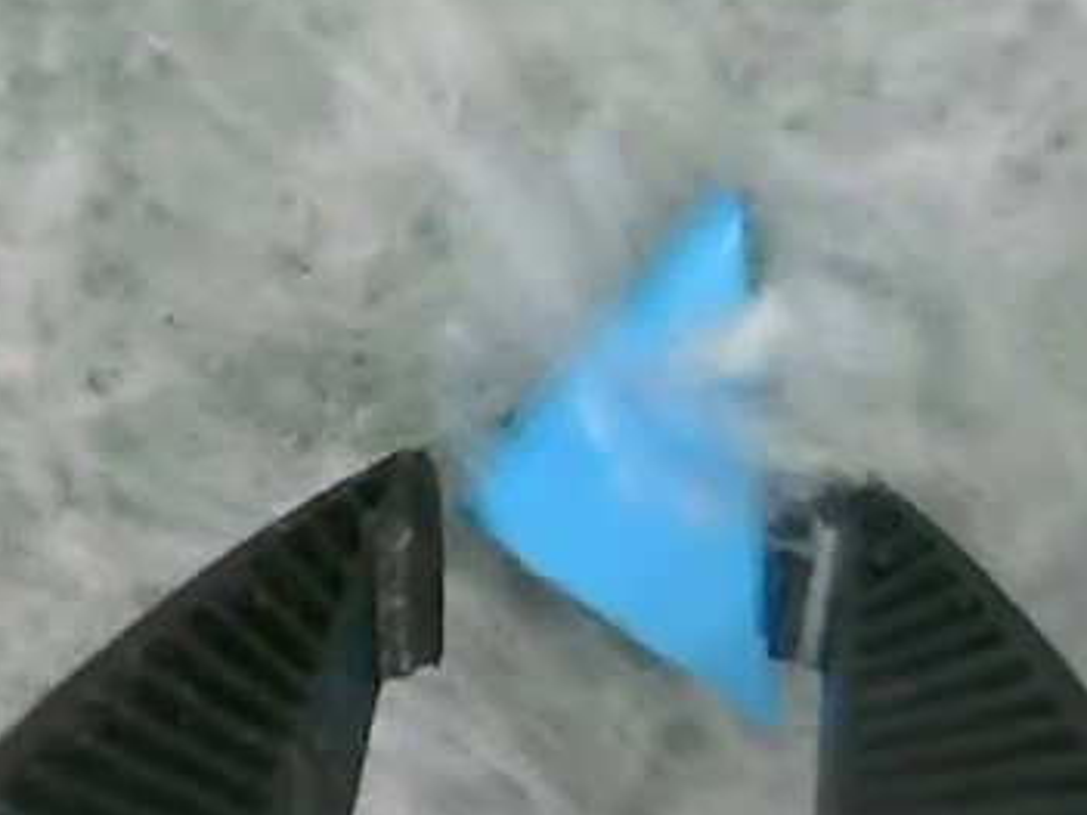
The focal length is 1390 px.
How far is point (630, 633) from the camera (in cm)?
11.9
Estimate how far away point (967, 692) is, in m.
0.098
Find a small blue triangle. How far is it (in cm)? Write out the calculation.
Location: (620, 488)
Endpoints: (485, 473), (748, 458)
Apparent span = sqrt((748 - 485)^2 + (473 - 458)^2) = 263 px
Real span ≈ 2.2 cm
Distance = focal length * real span / apparent span = 1390 * 2.2 / 263 = 11.6 cm
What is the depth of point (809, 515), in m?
0.119
